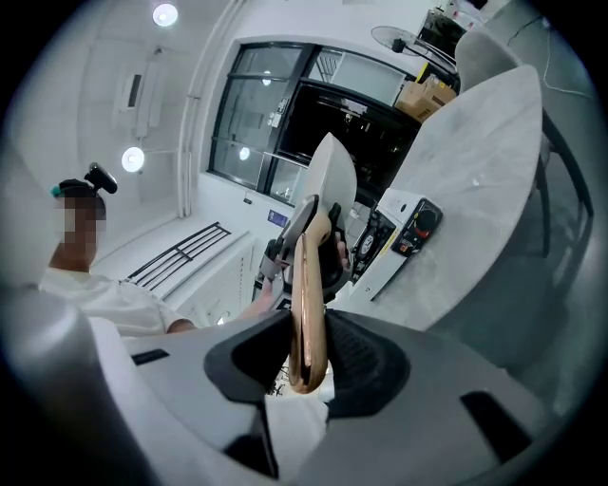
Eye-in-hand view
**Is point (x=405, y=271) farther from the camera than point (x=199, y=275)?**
No.

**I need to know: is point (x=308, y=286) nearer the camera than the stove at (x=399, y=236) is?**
Yes.

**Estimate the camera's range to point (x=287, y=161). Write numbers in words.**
Two hundred sixty-one centimetres.

